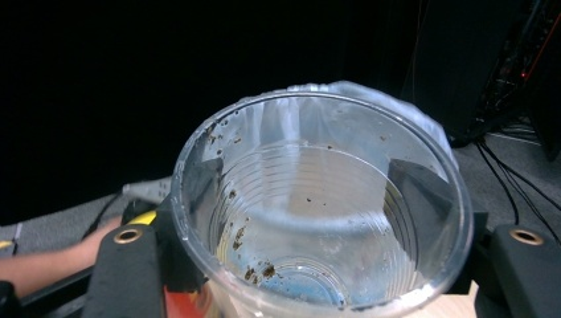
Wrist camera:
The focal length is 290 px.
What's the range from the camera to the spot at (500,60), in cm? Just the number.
160.0
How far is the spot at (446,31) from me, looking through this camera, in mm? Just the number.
1410
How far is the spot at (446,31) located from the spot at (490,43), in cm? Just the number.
19.9
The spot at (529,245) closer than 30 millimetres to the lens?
No.
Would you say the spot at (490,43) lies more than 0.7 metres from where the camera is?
Yes.
